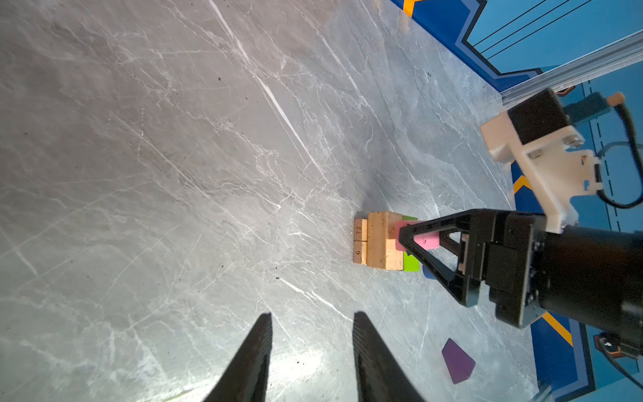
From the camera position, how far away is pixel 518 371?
480 millimetres

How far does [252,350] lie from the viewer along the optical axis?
73mm

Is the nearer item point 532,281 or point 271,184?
point 532,281

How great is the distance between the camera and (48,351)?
139 mm

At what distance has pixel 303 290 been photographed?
0.772ft

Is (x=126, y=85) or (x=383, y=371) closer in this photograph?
(x=383, y=371)

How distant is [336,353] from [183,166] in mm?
236

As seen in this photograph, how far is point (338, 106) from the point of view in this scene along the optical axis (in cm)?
29.5

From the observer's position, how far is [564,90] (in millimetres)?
600

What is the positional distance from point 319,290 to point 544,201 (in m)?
0.20

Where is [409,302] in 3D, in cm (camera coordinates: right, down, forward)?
(13.7, 14.1, 32.1)

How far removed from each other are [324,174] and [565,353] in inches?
30.58

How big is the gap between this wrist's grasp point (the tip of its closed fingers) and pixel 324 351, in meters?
0.18

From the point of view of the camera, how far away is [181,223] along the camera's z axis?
0.18 m

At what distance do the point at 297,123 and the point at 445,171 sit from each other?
31.4 cm

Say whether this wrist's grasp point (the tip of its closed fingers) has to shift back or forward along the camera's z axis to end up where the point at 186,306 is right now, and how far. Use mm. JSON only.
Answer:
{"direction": "forward", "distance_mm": 85}

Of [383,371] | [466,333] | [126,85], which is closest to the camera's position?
[383,371]

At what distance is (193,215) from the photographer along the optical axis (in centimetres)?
19.0

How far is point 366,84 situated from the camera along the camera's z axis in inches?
13.03

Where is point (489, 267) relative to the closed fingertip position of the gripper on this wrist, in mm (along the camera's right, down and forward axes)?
(118, -7, 56)

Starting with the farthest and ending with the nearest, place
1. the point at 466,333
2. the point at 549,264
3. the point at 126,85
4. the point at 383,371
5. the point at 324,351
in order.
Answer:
the point at 466,333, the point at 324,351, the point at 126,85, the point at 549,264, the point at 383,371

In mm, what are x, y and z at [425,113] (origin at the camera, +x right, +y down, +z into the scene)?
(202, -141, 407)

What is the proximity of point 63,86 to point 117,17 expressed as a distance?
6.8cm

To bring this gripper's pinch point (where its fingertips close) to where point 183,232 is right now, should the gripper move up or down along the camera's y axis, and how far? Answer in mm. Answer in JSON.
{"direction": "up", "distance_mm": 24}

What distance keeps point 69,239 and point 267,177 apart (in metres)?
0.15

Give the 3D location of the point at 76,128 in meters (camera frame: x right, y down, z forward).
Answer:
(-0.166, -0.045, 0.158)

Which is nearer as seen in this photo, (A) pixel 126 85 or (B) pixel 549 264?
(B) pixel 549 264
